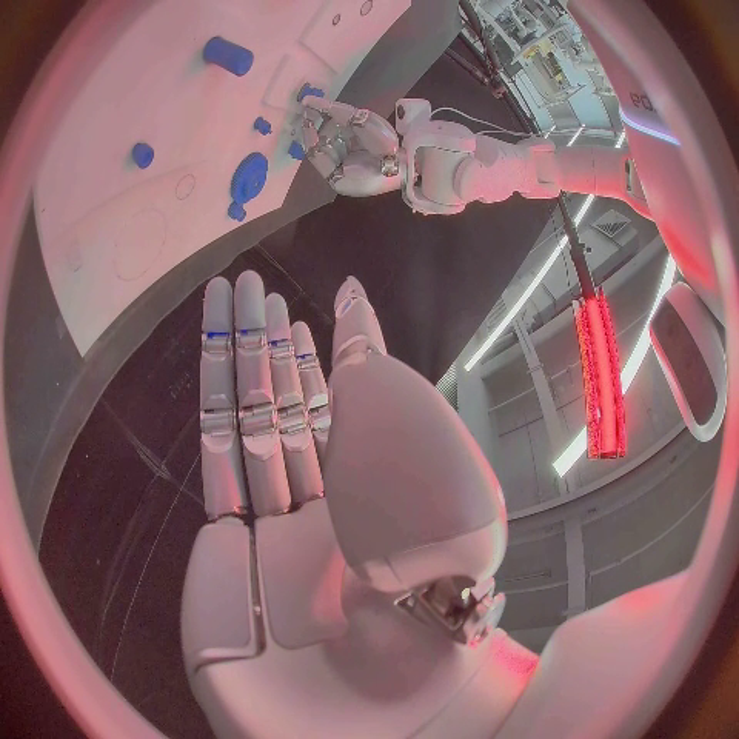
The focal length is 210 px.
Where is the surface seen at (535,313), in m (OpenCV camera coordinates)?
(2.547, -0.657, 2.407)

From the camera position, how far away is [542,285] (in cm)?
226.4

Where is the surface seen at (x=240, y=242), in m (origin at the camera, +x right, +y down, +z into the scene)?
(-0.227, -0.189, 0.321)

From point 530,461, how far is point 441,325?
2.03 metres

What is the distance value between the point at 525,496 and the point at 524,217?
2.32 meters

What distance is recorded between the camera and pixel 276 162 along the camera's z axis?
0.809 feet

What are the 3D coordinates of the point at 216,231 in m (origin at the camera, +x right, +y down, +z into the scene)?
(-0.210, -0.157, 0.229)

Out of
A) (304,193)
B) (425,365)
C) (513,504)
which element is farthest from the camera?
(513,504)

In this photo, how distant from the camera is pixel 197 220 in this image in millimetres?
179

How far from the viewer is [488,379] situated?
265.9 centimetres

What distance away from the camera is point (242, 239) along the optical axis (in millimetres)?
320

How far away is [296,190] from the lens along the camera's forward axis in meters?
0.38

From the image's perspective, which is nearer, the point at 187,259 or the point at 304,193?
the point at 187,259

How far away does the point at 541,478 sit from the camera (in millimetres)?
1777

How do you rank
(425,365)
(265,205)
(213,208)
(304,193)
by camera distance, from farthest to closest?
(425,365) > (304,193) > (265,205) > (213,208)

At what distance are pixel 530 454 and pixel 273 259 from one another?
3.01 meters

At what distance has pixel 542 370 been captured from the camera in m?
1.86

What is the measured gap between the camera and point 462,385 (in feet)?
7.32

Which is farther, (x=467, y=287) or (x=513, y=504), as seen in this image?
(x=513, y=504)

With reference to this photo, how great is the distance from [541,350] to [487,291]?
1987mm

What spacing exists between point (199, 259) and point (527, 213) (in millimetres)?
1689

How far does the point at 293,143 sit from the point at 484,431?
2.72 meters
